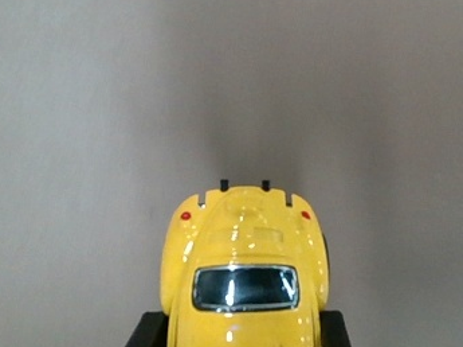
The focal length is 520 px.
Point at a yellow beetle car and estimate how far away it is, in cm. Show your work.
Pixel: (244, 276)
Opposite edges: (169, 320), (318, 320)
Apparent size = 318 − 169 = 149 px
Physical size ≈ 3.9 cm
Depth = focal length × physical size ÷ apparent size = 520 × 3.9 ÷ 149 = 13.6 cm
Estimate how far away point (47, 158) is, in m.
0.290
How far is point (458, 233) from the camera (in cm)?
35.2
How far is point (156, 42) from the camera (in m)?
0.296
